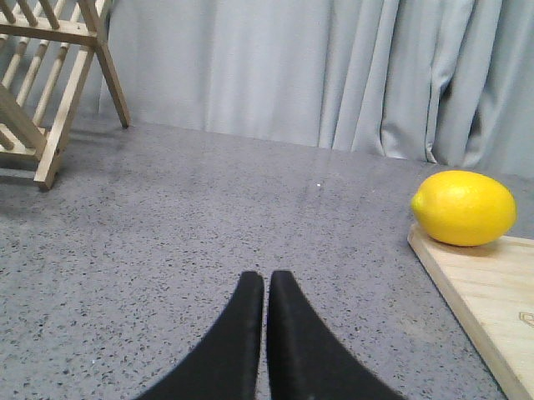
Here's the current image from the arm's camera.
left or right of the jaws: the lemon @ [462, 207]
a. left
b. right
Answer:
b
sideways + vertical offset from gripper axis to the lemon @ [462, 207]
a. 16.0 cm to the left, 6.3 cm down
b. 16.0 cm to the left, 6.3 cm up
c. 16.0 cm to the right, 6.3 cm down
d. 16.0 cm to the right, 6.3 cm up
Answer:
c
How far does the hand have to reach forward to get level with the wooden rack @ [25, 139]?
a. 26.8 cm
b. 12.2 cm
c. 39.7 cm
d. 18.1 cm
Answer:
a
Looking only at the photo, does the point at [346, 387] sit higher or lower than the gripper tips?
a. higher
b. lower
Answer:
b
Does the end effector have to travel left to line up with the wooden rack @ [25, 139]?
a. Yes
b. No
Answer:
a
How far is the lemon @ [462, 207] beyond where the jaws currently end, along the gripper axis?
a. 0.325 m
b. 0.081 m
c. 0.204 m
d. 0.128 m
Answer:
c
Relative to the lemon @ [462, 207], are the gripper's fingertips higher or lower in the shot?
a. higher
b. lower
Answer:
b
